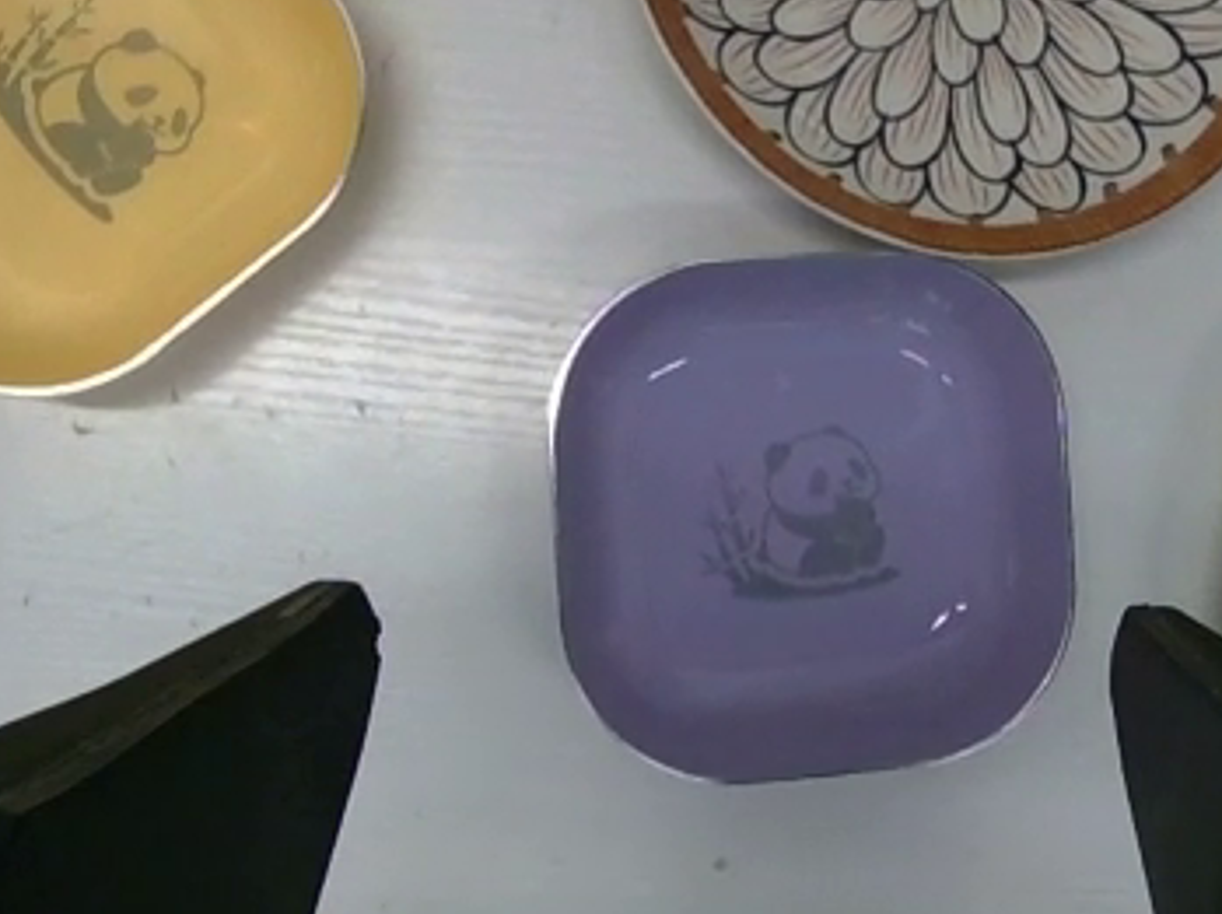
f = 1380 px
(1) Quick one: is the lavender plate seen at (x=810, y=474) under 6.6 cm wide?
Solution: no
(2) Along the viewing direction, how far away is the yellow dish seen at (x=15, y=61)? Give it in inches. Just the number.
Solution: 14.7
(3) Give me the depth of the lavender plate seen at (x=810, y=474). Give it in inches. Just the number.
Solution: 16.0
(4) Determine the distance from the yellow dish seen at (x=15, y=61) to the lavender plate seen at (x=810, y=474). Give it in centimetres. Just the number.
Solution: 24.7
